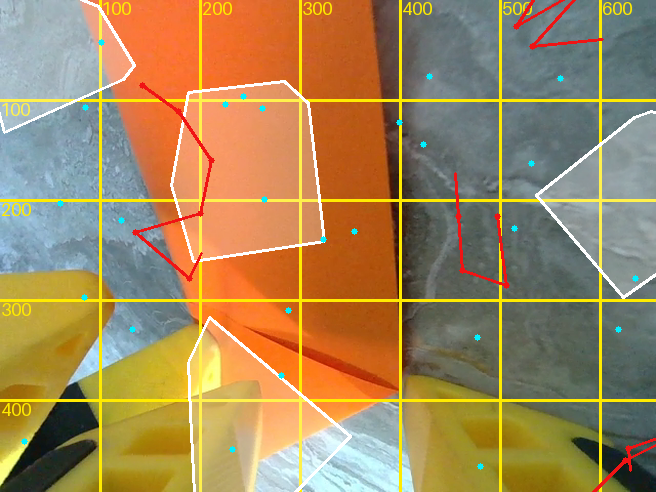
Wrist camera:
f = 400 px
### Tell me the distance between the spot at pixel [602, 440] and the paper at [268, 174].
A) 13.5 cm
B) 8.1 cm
B)

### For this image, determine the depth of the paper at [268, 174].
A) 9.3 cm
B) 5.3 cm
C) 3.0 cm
A)

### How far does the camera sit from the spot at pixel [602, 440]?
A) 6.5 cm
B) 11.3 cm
A)

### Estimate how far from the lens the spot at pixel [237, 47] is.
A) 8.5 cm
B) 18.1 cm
A)

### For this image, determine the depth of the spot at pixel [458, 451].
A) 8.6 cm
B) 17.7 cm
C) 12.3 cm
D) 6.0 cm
D)

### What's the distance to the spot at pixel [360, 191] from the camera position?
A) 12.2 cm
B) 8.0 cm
B)

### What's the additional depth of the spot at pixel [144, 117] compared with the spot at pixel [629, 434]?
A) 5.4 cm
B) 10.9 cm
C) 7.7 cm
A)

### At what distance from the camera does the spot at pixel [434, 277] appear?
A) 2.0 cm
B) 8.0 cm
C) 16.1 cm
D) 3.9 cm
B)

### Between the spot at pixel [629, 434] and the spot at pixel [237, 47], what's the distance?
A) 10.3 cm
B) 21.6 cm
A)

